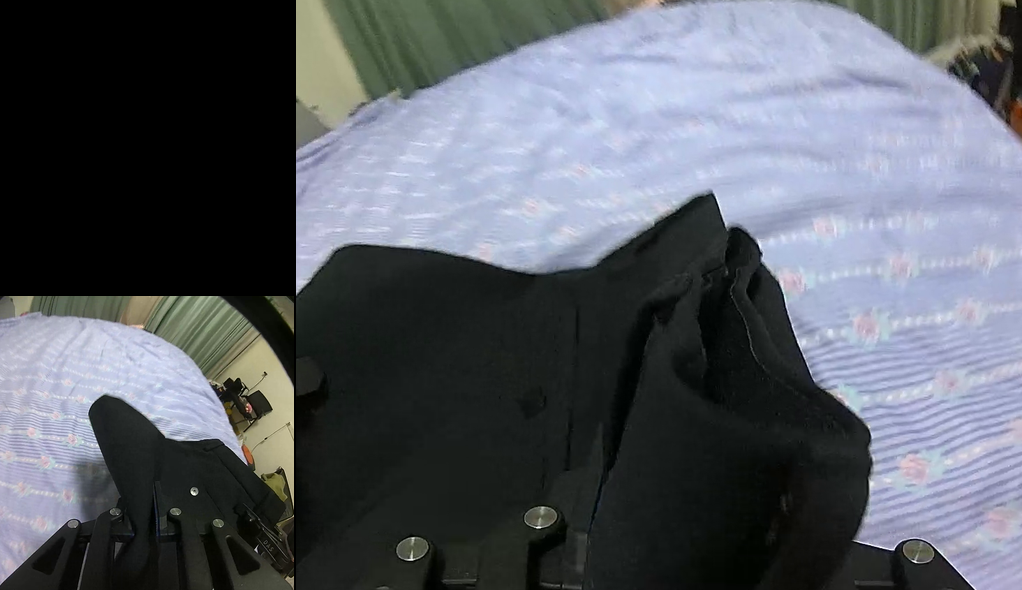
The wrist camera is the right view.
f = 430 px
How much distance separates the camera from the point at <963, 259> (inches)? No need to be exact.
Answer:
I'd say 12 inches.
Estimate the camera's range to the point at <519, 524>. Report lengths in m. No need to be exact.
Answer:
The point at <519, 524> sits about 0.08 meters away.
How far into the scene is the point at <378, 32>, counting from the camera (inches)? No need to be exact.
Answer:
Roughly 64 inches from the viewpoint.
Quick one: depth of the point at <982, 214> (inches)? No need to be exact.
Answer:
It's 13 inches away.
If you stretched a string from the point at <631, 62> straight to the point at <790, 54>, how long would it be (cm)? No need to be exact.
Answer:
Straight line: 30 centimeters.
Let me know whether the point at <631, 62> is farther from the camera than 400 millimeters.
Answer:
Yes.
